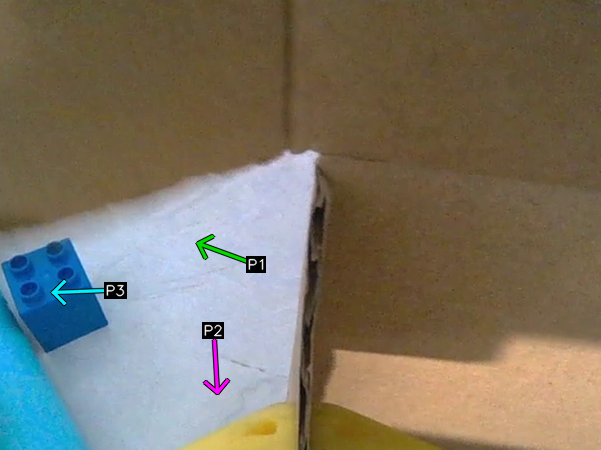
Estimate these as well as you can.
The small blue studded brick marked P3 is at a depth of twenty-two centimetres.
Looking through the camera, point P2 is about twenty-four centimetres away.
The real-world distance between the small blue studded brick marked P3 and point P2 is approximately nine centimetres.
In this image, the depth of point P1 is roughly twenty-nine centimetres.
